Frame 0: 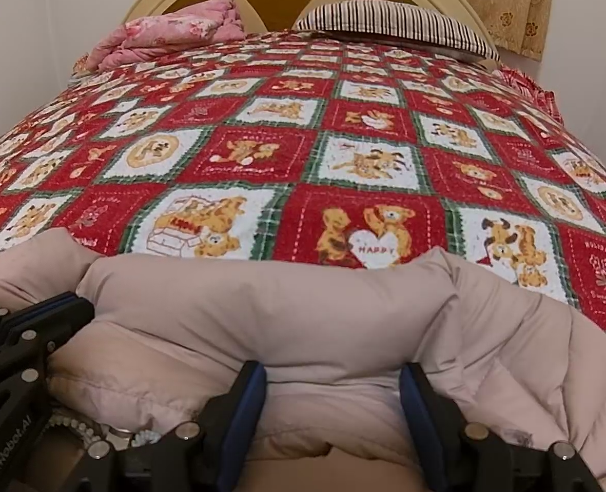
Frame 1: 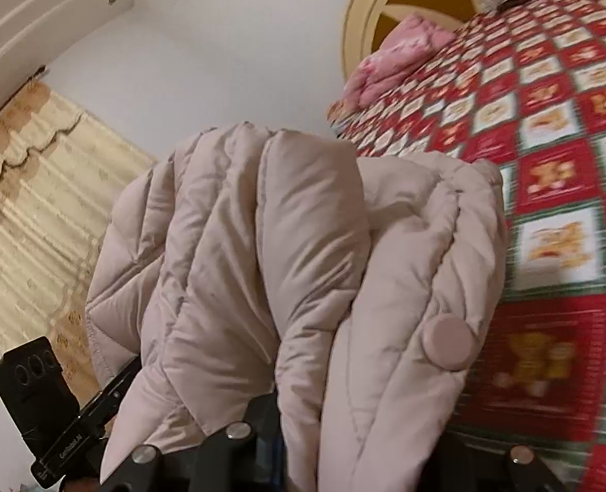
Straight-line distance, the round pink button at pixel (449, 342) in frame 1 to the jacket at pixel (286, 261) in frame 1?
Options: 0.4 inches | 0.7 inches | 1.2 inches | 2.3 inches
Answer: 2.3 inches
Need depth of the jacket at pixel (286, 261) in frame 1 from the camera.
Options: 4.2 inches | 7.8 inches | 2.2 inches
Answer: 4.2 inches
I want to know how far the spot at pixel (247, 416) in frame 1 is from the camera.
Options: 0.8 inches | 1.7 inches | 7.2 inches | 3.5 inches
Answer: 3.5 inches
